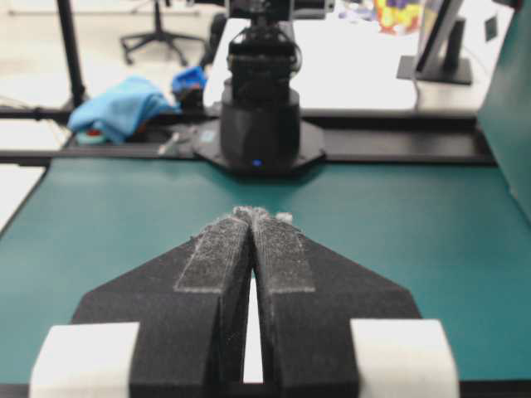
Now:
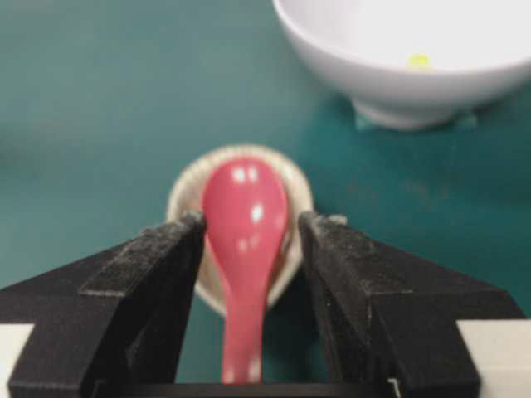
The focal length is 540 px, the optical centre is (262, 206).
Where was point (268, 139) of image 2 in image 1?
out of view
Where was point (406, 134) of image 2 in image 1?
out of view
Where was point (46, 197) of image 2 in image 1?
out of view
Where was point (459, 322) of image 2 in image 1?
on the gripper
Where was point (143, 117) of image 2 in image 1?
out of view
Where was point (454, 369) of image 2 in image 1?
on the gripper
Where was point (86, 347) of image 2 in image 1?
on the gripper
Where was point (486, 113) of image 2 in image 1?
out of view
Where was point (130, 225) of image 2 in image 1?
out of view
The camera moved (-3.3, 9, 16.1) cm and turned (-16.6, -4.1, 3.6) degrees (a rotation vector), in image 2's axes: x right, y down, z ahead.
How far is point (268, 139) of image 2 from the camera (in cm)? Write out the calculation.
Same point in image 1: out of view, so can't triangulate
Estimated depth ≈ 30.2 cm
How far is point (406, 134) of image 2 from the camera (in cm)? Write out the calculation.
Same point in image 1: out of view, so can't triangulate
Estimated depth ≈ 29.9 cm
